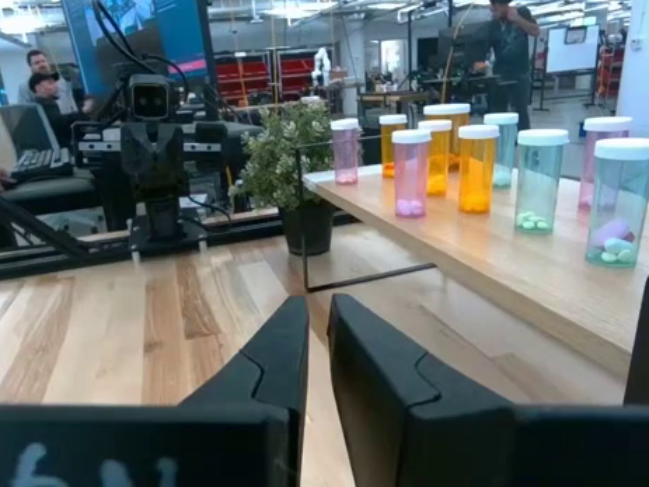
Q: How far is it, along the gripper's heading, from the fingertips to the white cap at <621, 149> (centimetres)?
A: ~11.4 cm
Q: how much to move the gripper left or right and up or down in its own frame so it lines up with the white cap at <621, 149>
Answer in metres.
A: Right by 0.149 m / up by 0.020 m
